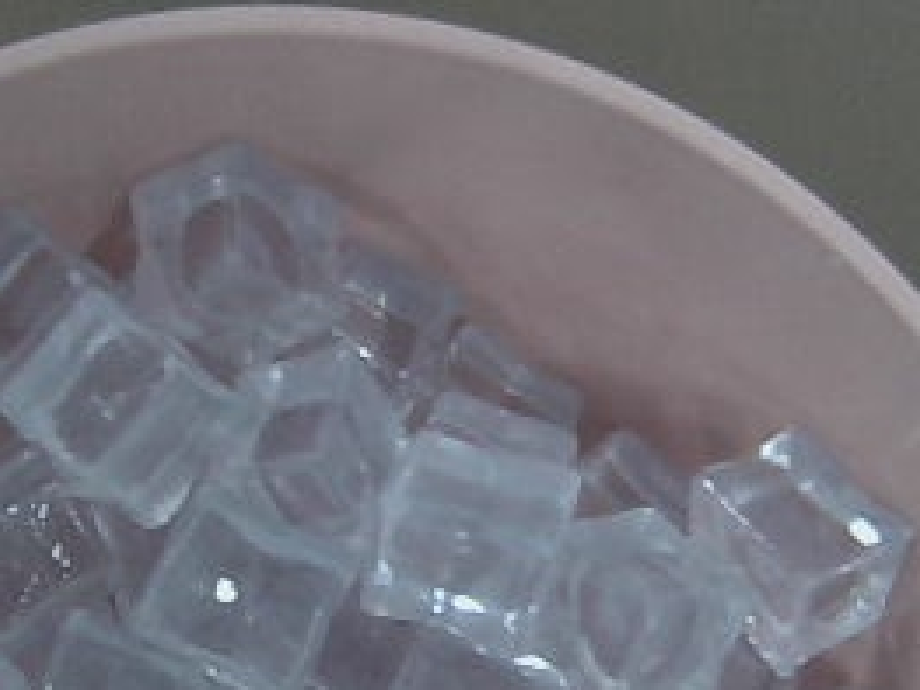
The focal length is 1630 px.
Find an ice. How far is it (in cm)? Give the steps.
Pixel: (820, 548)
Edge pixels: (759, 450), (856, 632)
Span in pixels = sqrt((856 - 759)^2 + (632 - 450)^2) = 206 px
Physical span ≈ 2.8 cm
Distance = focal length * physical span / span in pixels = 1630 * 2.8 / 206 = 22.2 cm
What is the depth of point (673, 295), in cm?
22.5
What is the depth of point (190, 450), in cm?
22.1
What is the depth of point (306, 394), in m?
0.23
